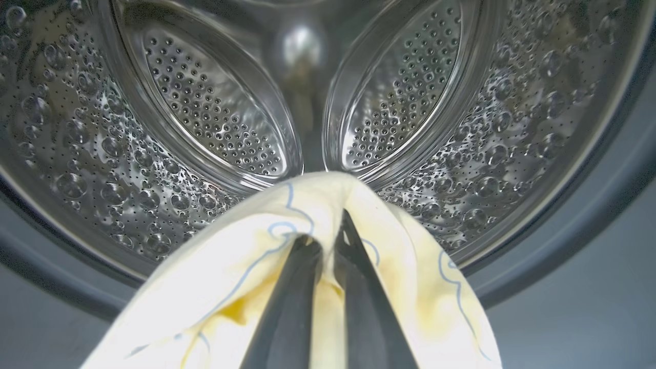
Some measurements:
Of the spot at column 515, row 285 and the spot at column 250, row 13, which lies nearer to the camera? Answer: The nearer one is the spot at column 515, row 285.
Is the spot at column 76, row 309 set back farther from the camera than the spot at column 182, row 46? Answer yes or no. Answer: no
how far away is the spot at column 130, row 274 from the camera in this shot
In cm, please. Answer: Around 16 cm.
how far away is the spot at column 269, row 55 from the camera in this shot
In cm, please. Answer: Close to 35 cm.
